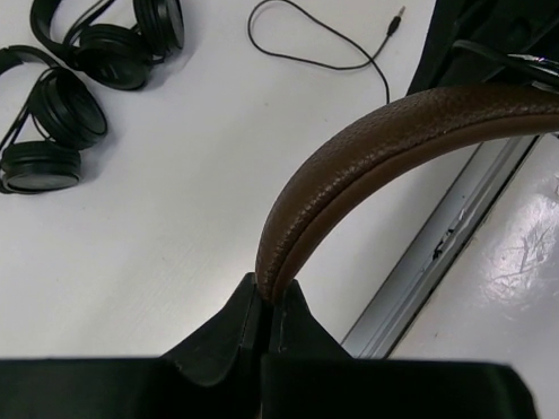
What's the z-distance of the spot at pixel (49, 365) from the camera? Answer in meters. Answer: 0.034
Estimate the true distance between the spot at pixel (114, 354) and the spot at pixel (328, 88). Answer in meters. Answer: 0.335
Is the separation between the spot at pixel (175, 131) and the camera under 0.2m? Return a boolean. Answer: false
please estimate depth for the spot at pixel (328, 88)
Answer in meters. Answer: 0.452
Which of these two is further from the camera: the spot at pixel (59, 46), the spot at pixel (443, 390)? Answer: spot at pixel (59, 46)
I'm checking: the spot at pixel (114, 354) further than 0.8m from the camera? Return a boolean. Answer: false
